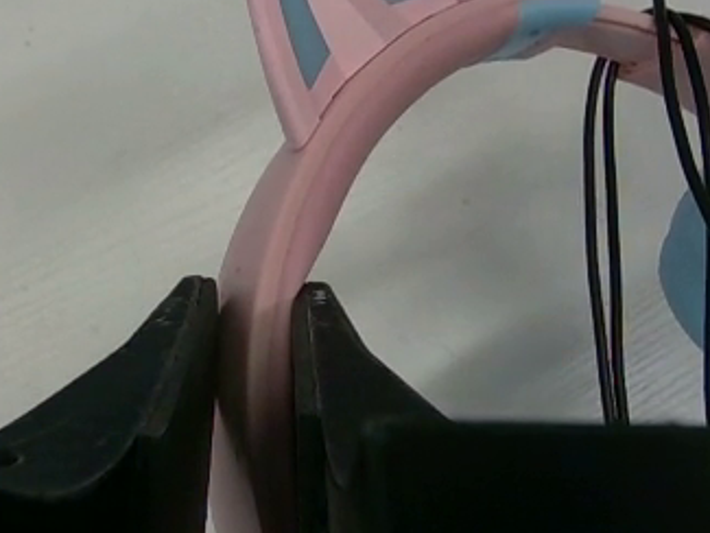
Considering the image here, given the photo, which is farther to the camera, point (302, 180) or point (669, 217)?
point (669, 217)

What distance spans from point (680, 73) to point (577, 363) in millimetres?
177

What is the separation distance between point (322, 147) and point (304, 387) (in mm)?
58

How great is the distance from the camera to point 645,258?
369 mm

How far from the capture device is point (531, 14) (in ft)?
0.56

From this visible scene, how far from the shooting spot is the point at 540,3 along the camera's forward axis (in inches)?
6.79

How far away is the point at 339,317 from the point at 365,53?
5.5cm

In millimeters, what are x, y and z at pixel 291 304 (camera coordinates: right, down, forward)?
(-10, 6, 136)

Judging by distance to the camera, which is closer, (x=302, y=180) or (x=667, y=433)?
(x=667, y=433)

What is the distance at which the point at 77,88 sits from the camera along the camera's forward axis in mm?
344

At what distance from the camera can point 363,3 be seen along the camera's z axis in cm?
15.5

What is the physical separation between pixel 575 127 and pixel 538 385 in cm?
11.0

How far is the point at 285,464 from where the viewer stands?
12.9 cm

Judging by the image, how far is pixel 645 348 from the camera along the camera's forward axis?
366 millimetres

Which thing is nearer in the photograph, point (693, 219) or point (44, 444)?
point (44, 444)

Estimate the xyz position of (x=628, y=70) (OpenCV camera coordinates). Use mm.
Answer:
(67, -48, 211)

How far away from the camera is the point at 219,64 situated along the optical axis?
1.157 feet

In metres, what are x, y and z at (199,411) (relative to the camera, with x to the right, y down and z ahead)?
(-0.020, 0.019, 0.111)

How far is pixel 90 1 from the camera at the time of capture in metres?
0.35

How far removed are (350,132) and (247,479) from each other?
0.196ft

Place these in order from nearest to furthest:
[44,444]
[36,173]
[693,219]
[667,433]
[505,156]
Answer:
[667,433]
[44,444]
[693,219]
[36,173]
[505,156]

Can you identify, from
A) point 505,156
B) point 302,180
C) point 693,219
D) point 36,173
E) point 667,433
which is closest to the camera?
point 667,433

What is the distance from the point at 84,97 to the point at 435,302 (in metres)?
0.17
